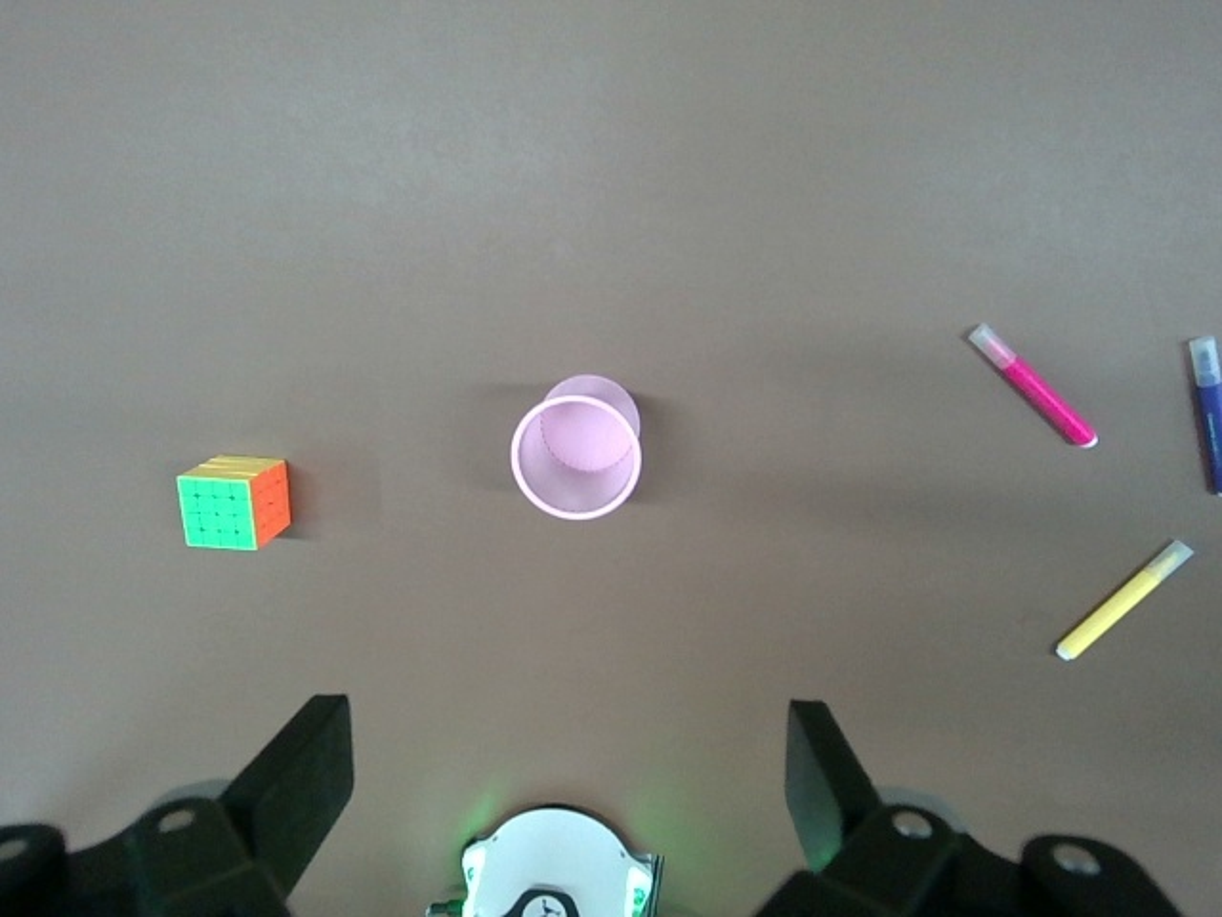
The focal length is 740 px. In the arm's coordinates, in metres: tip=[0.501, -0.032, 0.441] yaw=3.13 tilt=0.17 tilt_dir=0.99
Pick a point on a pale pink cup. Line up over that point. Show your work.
Pale pink cup: at (520, 461)
Going straight down, the gripper lands at: (652, 418)
Gap right in the picture ≈ -0.088 m
Gap up in the picture ≈ -0.014 m
Picture right, in the arm's axes = (cos(yaw), sin(yaw)) = (cos(3.13), sin(3.13)) = (-1.000, 0.012)
Picture up, in the arm's axes = (-sin(yaw), cos(yaw)) = (-0.012, -1.000)
Move = gap right * picture right + gap up * picture up = -0.088 * (-1.000, 0.012) + (-0.014) * (-0.012, -1.000) = (0.088, 0.013) m
Goal = tip + move = (0.501, -0.032) + (0.088, 0.013) = (0.589, -0.019) m
Length of the move = sqrt(0.088^2 + 0.013^2) = 0.089 m
Lined up before the move (within 0.02 m)? 0.089 >= 0.02, so no
